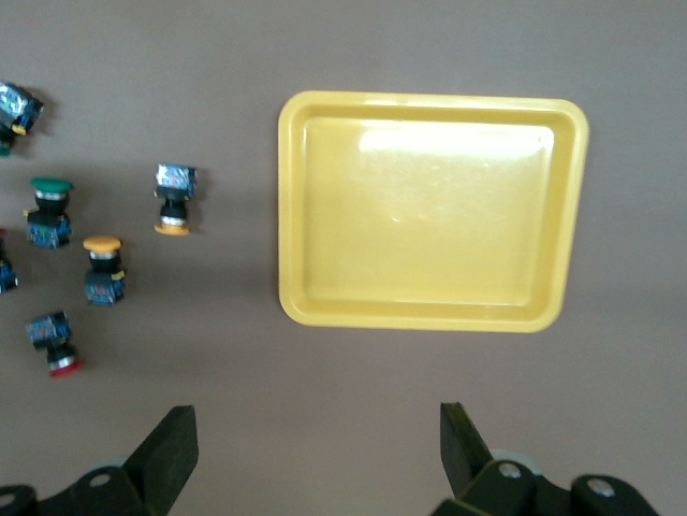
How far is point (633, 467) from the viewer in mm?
559

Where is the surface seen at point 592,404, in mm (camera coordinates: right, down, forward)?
(323, 190, 540)

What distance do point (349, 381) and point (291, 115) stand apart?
0.33m

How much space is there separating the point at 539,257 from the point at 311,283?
277 millimetres

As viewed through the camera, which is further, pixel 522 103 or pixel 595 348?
pixel 595 348

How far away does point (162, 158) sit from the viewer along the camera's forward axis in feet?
1.60

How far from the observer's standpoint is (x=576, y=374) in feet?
1.74

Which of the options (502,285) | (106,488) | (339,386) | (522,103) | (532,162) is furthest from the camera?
(339,386)

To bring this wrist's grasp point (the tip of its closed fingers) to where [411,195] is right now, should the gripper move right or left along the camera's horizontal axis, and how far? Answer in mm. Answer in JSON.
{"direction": "right", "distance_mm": 88}

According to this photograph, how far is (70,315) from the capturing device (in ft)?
1.76

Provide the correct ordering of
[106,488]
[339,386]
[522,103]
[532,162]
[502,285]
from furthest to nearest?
[339,386] > [502,285] > [532,162] > [522,103] > [106,488]

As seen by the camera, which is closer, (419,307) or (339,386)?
(419,307)

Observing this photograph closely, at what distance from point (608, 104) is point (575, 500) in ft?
1.61

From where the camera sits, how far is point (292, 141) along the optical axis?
0.45 metres

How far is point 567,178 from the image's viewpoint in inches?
17.93

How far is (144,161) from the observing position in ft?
1.60

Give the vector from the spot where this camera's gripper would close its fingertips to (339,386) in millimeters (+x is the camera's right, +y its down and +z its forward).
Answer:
(2, 106, 381)

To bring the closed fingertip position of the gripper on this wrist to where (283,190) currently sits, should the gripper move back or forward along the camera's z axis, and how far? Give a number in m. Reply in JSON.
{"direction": "forward", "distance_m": 0.298}

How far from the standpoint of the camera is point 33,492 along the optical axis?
103mm

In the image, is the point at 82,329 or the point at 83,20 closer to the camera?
the point at 83,20

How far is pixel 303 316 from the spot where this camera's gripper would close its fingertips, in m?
0.34

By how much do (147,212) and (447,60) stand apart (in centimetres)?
39.0

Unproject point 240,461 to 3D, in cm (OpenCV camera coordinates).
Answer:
(-14.6, 28.1, 57.4)

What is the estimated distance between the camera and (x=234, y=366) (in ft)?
1.78

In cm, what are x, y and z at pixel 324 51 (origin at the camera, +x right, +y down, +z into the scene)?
(-2.4, -23.0, 45.5)

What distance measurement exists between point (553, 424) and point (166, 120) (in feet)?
2.03

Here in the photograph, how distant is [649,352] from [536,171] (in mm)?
278
